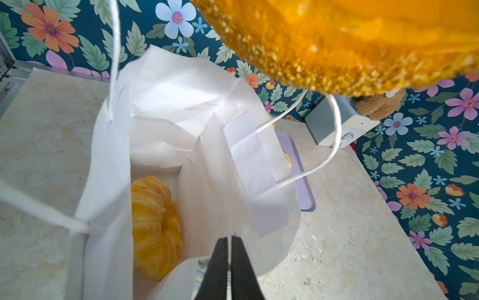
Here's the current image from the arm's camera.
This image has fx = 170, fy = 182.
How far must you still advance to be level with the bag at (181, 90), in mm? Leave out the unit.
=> 119
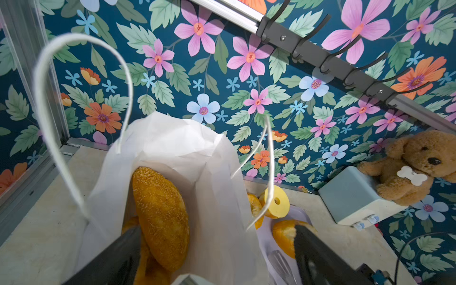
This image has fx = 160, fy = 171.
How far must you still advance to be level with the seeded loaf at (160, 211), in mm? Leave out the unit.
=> 63
